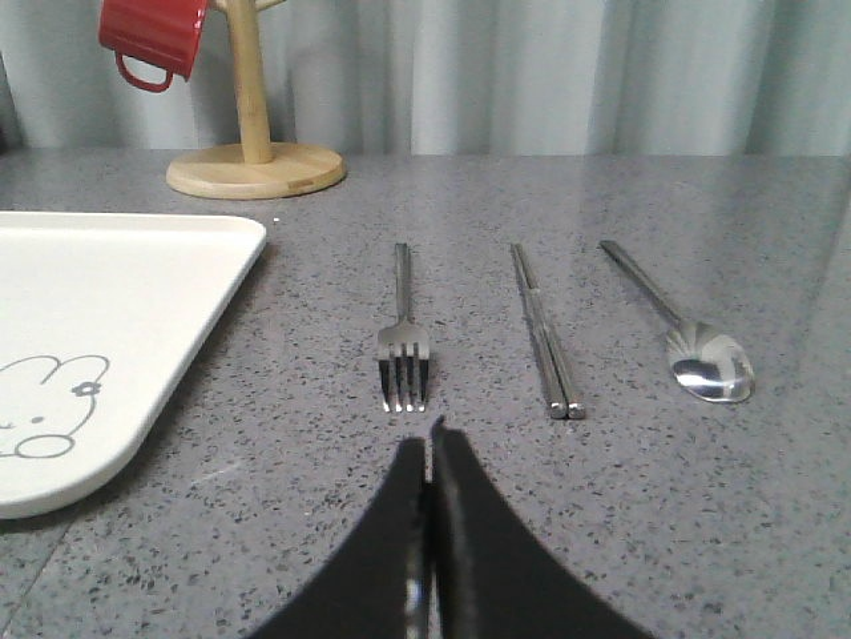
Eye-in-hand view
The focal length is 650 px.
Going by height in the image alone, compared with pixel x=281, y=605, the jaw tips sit higher.
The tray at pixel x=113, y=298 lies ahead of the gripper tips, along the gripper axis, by 23.9 centimeters.
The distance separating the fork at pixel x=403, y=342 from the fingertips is 17.9 centimeters.
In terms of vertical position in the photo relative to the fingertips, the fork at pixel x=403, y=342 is further up.
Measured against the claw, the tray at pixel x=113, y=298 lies left.
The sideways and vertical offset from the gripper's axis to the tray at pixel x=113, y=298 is 17.3 centimeters to the left and 5.3 centimeters down.
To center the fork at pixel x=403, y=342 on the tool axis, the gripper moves 1.2 centimeters to the left and 4.9 centimeters down.
